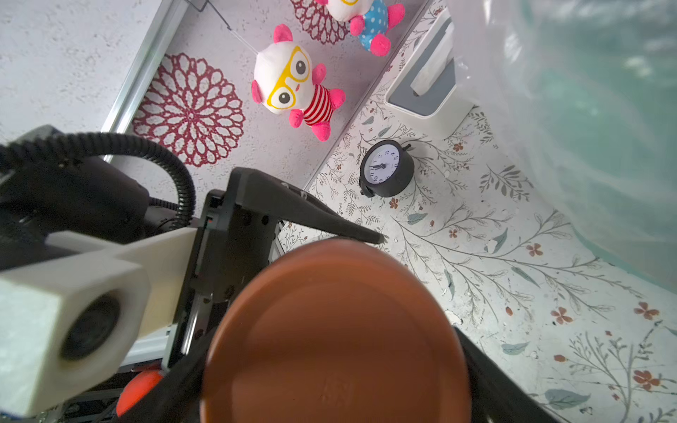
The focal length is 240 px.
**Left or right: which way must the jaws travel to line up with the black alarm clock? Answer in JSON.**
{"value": "right"}

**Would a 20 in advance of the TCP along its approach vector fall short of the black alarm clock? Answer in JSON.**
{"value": false}

